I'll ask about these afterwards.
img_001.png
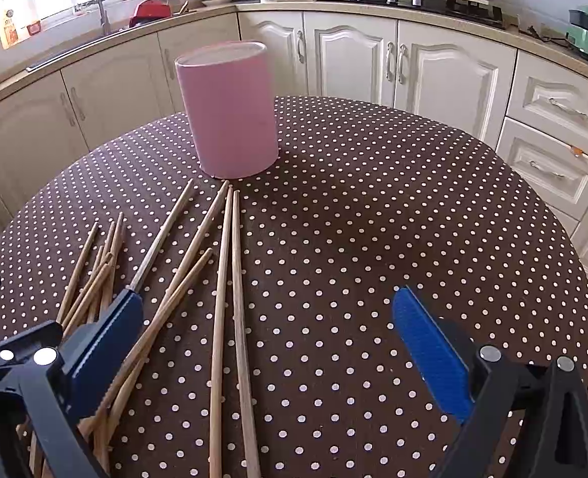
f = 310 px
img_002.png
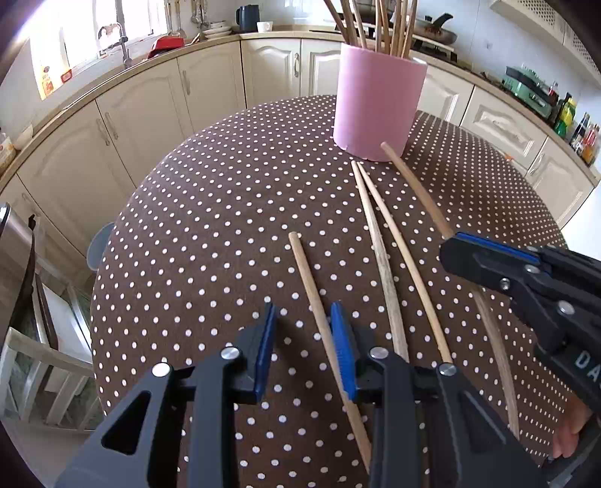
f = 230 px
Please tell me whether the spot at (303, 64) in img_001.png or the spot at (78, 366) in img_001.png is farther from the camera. The spot at (303, 64) in img_001.png
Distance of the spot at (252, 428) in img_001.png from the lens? 130 millimeters
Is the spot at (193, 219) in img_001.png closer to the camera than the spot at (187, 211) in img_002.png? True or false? False
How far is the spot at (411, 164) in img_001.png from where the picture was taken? 272 millimeters
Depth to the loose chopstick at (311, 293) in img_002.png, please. 130 millimeters
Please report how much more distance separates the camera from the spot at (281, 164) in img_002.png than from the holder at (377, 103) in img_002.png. 40 millimeters
